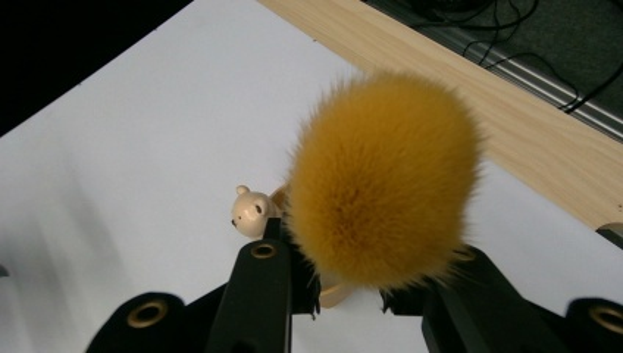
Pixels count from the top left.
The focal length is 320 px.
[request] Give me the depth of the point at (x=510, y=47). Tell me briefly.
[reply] The point at (x=510, y=47) sits about 130.4 cm away.
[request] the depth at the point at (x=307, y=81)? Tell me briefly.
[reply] Close to 35.1 cm.
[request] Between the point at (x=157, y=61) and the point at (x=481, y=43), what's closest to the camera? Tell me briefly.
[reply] The point at (x=157, y=61) is nearer.
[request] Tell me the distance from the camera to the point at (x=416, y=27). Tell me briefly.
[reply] That's 144.7 cm.
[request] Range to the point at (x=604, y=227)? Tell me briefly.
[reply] I'd estimate 26.8 cm.
